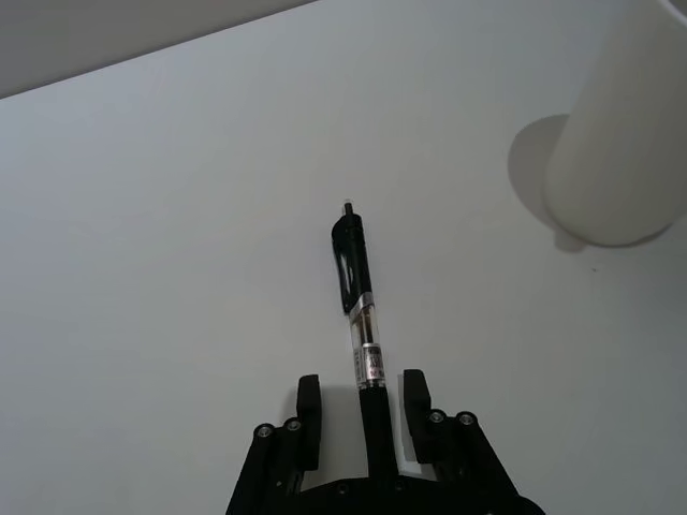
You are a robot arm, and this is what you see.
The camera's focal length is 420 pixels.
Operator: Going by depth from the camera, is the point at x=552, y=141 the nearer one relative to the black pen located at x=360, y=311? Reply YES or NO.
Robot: NO
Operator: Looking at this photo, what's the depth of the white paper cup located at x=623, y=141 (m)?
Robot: 0.164 metres
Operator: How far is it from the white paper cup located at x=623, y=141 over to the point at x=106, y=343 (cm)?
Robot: 23.3 centimetres
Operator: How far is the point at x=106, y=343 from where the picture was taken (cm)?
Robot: 18.8 centimetres
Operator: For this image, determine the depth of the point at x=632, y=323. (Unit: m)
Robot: 0.205 metres
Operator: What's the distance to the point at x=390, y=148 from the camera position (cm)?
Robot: 24.7 centimetres
